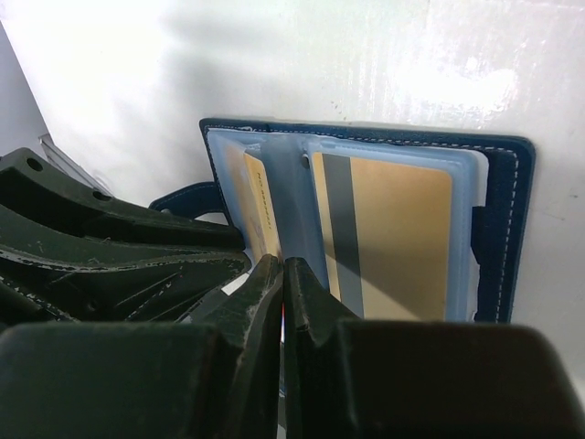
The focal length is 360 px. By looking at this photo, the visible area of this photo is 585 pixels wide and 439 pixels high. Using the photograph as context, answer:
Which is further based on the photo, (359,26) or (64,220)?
(64,220)

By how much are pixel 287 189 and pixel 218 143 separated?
0.05 m

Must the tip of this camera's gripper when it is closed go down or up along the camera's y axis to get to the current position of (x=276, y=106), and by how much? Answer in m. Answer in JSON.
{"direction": "up", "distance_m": 0.065}

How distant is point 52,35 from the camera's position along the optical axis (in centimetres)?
31.4

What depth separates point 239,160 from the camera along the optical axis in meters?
0.17

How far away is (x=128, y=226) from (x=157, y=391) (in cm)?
17.3

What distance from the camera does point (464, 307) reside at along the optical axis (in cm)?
12.0

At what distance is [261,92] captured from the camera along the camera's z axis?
15.3 cm

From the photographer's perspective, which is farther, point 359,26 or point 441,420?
point 359,26

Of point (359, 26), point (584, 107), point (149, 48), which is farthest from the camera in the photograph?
point (149, 48)

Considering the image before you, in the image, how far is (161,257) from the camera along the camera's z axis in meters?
0.17

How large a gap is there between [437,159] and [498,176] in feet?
0.05

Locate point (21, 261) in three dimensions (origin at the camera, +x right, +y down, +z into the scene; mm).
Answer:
(-106, 17, 140)

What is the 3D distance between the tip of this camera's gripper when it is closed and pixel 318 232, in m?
0.02

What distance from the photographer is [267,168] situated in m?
0.16

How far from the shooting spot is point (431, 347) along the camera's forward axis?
0.03m

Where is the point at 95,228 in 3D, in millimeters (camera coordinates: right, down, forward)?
(-100, 6, 182)

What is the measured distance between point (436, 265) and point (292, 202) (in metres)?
0.07

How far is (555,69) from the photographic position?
0.08 meters

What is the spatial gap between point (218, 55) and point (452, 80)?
10.7 centimetres

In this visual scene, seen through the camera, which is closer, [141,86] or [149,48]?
[149,48]

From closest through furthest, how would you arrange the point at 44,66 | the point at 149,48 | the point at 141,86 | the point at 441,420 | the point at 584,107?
the point at 441,420 → the point at 584,107 → the point at 149,48 → the point at 141,86 → the point at 44,66

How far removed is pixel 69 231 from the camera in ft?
0.59

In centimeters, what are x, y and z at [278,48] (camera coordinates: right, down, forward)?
(-0.5, -6.4, 13.6)

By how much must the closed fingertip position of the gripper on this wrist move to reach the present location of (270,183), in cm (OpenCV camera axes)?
(-0.6, -3.3, 1.1)

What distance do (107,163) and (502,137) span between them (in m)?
0.37

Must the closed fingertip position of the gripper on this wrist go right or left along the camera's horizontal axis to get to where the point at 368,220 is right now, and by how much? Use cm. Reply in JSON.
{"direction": "right", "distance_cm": 3.2}
